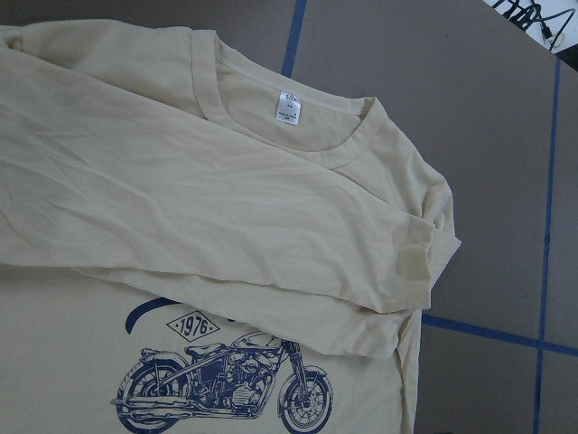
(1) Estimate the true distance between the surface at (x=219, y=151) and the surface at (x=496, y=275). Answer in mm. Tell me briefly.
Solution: It's about 350 mm.
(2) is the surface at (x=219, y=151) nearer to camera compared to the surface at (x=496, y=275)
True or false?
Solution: true
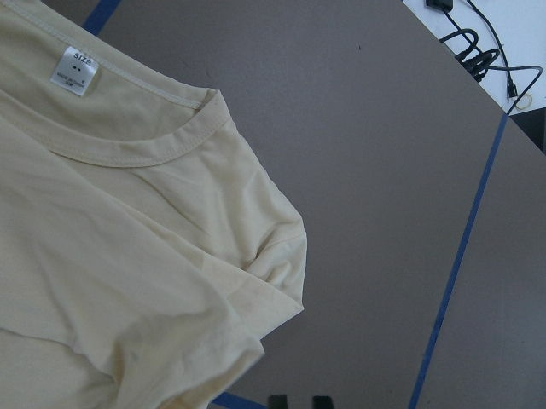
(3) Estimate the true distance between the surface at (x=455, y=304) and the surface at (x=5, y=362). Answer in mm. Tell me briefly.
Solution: It's about 399 mm.
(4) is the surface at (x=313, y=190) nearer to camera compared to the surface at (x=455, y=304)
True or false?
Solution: true
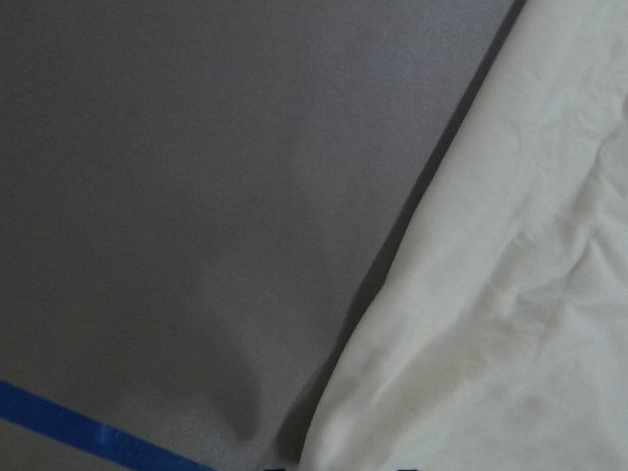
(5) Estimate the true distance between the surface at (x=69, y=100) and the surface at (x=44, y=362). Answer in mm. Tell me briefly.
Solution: It's about 77 mm.
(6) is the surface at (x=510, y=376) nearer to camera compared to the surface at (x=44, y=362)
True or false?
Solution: false
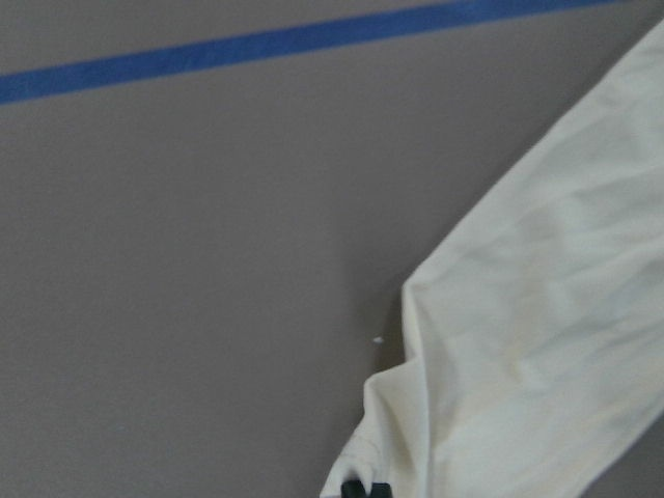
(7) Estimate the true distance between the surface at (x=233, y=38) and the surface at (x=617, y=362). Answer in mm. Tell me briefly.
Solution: It's about 183 mm.
